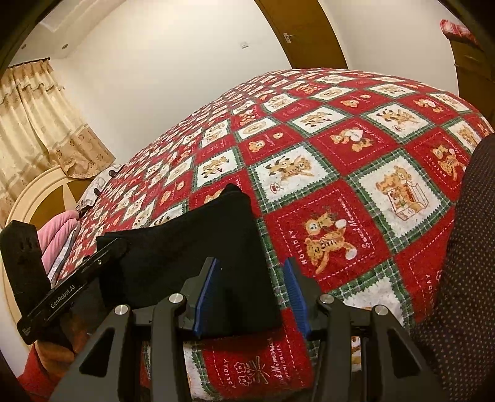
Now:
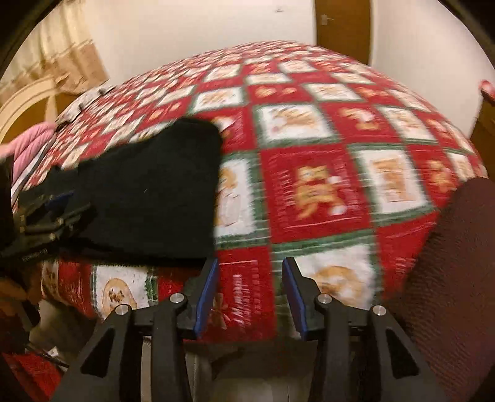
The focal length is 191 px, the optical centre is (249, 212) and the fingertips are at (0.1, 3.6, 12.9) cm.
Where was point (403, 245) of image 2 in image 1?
[426, 261]
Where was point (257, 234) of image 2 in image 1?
[278, 300]
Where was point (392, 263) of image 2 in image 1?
[417, 284]
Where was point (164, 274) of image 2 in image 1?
[206, 347]
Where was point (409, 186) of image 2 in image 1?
[418, 193]
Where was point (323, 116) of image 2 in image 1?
[316, 154]
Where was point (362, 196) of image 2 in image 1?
[372, 229]
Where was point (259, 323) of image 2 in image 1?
[296, 374]
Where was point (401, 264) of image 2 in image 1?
[427, 281]
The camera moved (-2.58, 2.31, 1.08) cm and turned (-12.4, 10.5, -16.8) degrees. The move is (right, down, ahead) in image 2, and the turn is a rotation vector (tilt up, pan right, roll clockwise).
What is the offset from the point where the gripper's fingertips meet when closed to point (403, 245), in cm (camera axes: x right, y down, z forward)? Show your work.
In image 1: (426, 261)
Lens distortion: noticeable, but triangulation still works here
Corrected for the turn = (426, 261) rotated by (12.4, -10.5, 16.8) degrees = (352, 252)
Disparity in x = 352 - 403 = -51 px
Pixels from centre = 352 - 249 = 103 px
Depth = (focal length × move right - pixels from centre × move ahead) / disparity = (191 × (-2.58) - 103 × 1.08) / (-51) = (-492.78 - 111.24) / (-51) = -604.02 / (-51) = 11.8 cm
Right of the camera ≈ 12.8 cm
Down from the camera ≈ 2.7 cm
From the fingertips = (right, down, depth) - fingertips = (12.8, 2.7, 11.8) - (0.1, 3.6, 12.9) = (12.7, -0.9, -1.1) cm
Is that point where the fingertips would close? no
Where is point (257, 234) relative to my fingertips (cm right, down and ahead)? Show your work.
In image 1: (278, 300)
Lens distortion: small
Corrected for the turn = (278, 300) rotated by (12.4, -10.5, 16.8) degrees = (223, 253)
Disparity in x = 223 - 257 = -34 px
Pixels from centre = 223 - 249 = -26 px
Depth = (focal length × move right - pixels from centre × move ahead) / disparity = (191 × (-2.58) - (-26) × 1.08) / (-34) = (-492.78 - (-28.08)) / (-34) = -464.7 / (-34) = 13.7 cm
Right of the camera = (x - centre x) × depth / focal length = (257 - 249) × 13.7 / 191 = 0.6 cm
Down from the camera = (y - centre y) × depth / focal length = (234 - 212) × 13.7 / 191 = 1.6 cm
From the fingertips = (right, down, depth) - fingertips = (0.6, 1.6, 13.7) - (0.1, 3.6, 12.9) = (0.5, -2.0, 0.8) cm
Is that point where the fingertips would close? no
